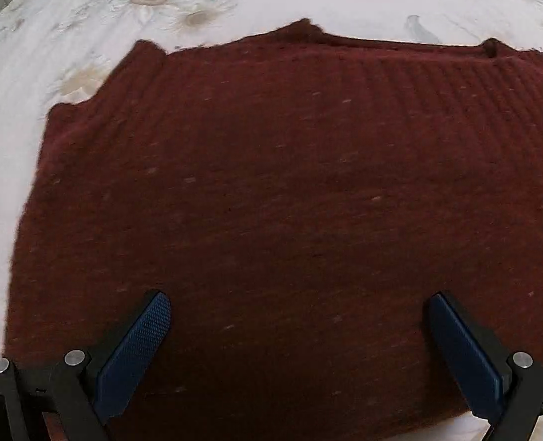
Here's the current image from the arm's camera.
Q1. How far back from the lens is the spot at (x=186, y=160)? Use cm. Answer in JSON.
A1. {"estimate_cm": 13.6}

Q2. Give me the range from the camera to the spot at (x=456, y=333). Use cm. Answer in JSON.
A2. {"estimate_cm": 7.9}

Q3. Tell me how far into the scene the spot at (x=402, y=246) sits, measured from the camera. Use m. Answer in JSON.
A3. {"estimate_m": 0.112}

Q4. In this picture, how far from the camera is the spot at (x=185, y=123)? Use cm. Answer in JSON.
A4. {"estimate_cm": 14.7}

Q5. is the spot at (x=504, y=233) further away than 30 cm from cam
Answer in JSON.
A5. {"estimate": false}

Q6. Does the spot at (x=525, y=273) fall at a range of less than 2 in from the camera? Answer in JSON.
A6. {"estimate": false}

